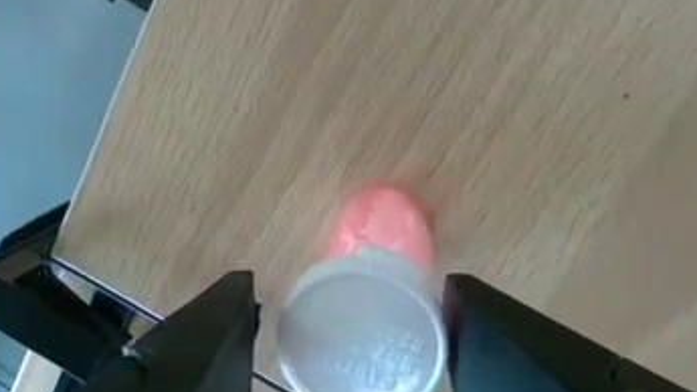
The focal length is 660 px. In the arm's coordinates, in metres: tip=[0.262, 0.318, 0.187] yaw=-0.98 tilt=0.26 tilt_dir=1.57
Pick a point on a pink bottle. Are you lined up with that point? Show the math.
Pink bottle: at (362, 308)
Spot straight below the gripper: (361, 305)
Gap right in the image ~ 0.002 m
Gap up in the image ~ 0.002 m
Image right, in the arm's axes = (cos(yaw), sin(yaw)) = (cos(-0.98), sin(-0.98)) = (0.557, -0.830)
Image up, in the arm's axes = (-sin(yaw), cos(yaw)) = (0.830, 0.557)
Move = gap right * image right + gap up * image up = 0.002 * (0.557, -0.830) + 0.002 * (0.830, 0.557) = (0.003, -0.001) m
Goal = tip + move = (0.262, 0.318) + (0.003, -0.001) = (0.265, 0.317) m
Length of the move = sqrt(0.003**2 + (-0.001)**2) = 0.003 m
Lined up (within 0.02 m)? 0.003 < 0.02, so yes
